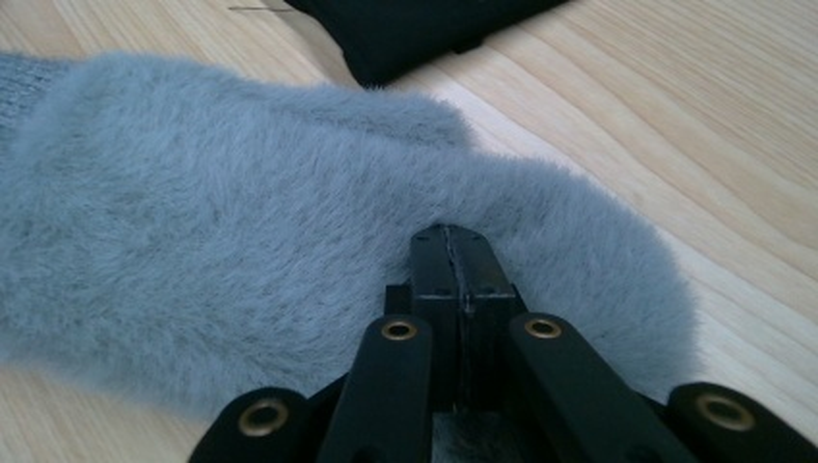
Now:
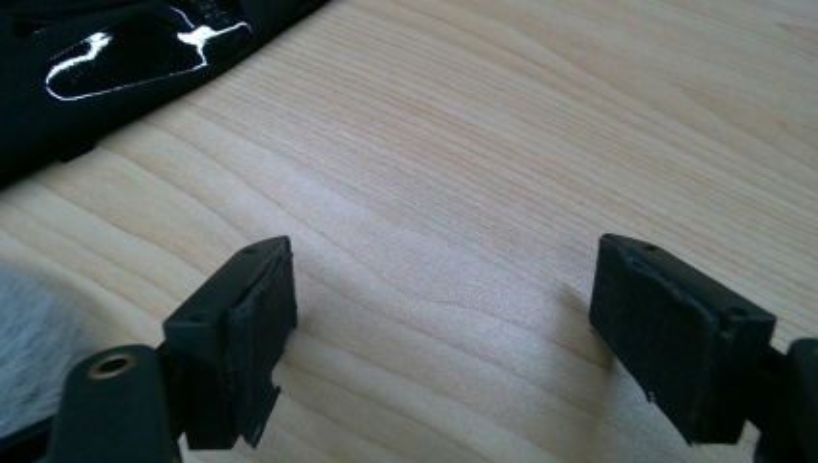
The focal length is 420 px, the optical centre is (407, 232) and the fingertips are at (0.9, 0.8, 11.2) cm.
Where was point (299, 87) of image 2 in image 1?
[668, 18]
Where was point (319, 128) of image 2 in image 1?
[691, 64]
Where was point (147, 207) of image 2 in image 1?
[538, 109]
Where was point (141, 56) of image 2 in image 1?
out of view
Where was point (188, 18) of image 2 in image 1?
out of view
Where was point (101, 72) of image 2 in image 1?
out of view
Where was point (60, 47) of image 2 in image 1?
out of view
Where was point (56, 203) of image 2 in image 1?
[459, 91]
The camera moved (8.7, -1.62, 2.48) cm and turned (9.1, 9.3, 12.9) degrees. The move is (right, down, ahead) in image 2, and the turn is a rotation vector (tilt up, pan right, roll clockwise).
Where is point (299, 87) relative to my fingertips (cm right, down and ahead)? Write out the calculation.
Same point in image 1: (668, 18)
Lens distortion: small
Corrected for the turn = (668, 18) rotated by (-9.1, -9.3, -12.9) degrees = (529, 70)
Parallax in x = 529 - 299 = 230 px
Pixels from centre = 529 - 407 = 122 px
Depth = (focal length * move right - pixels from centre * move ahead) / parallax = (420 * 8.7 - 122 * 2.48) / 230 = (3654 - 302.56) / 230 = 3351.44 / 230 = 14.6 cm
Right of the camera = (x - centre x) * depth / focal length = (299 - 407) * 14.6 / 420 = -3.8 cm
Down from the camera = (y - centre y) * depth / focal length = (87 - 232) * 14.6 / 420 = -5.0 cm
Offset = (right, down, depth) - fingertips = (-3.8, -5.0, 14.6) - (0.9, 0.8, 11.2) = (-4.7, -5.8, 3.4) cm
Would closing now pinch that exact spot? no
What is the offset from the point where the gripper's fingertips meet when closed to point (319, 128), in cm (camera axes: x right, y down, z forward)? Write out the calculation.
Same point in image 1: (691, 64)
Lens distortion: small
Corrected for the turn = (691, 64) rotated by (-9.1, -9.3, -12.9) degrees = (559, 103)
Parallax in x = 559 - 319 = 240 px
Pixels from centre = 559 - 407 = 152 px
Depth = (focal length * move right - pixels from centre * move ahead) / parallax = (420 * 8.7 - 152 * 2.48) / 240 = (3654 - 376.96) / 240 = 3277.04 / 240 = 13.7 cm
Right of the camera = (x - centre x) * depth / focal length = (319 - 407) * 13.7 / 420 = -2.9 cm
Down from the camera = (y - centre y) * depth / focal length = (128 - 232) * 13.7 / 420 = -3.4 cm
Offset = (right, down, depth) - fingertips = (-2.9, -3.4, 13.7) - (0.9, 0.8, 11.2) = (-3.8, -4.2, 2.5) cm
Would closing now pinch that exact spot? no
